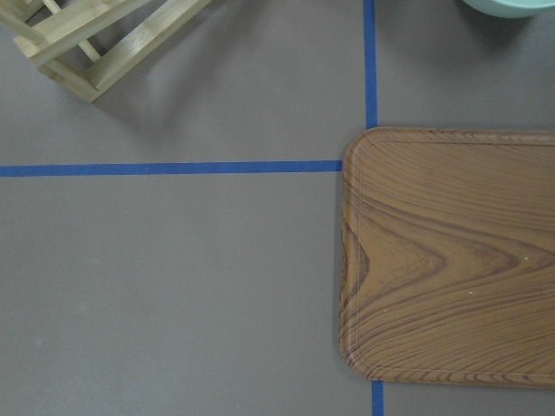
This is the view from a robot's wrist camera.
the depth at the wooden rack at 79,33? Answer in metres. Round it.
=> about 0.30 metres
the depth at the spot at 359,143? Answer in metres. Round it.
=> about 0.36 metres
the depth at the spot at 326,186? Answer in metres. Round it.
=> about 0.37 metres
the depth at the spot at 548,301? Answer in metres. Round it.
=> about 0.34 metres
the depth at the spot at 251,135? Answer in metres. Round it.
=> about 0.38 metres
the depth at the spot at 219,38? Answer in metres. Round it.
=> about 0.38 metres
